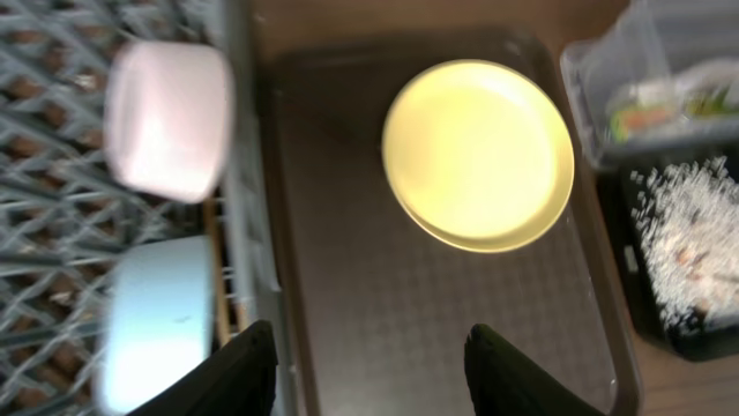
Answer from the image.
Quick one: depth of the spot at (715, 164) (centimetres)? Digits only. 39.5
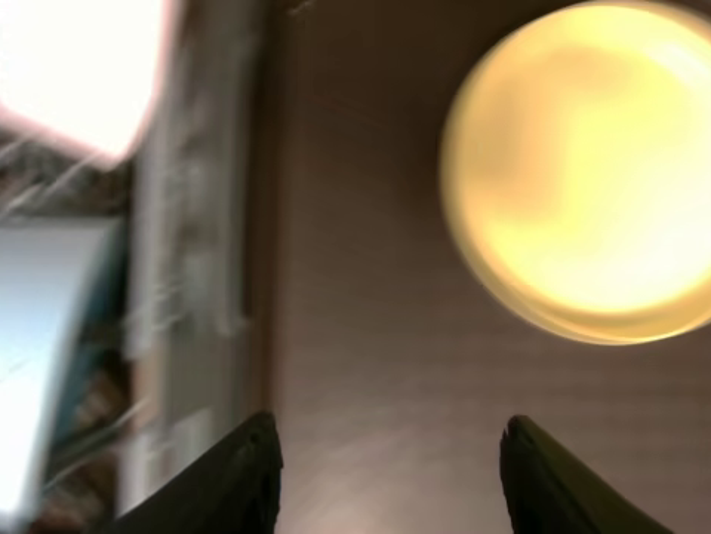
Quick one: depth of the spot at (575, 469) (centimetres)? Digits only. 6.7
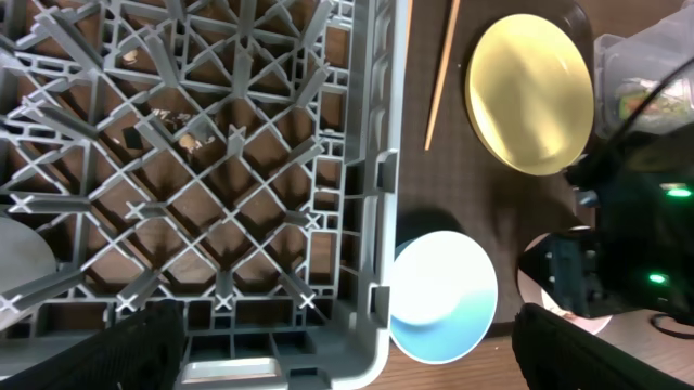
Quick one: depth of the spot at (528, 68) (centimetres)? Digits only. 41.7
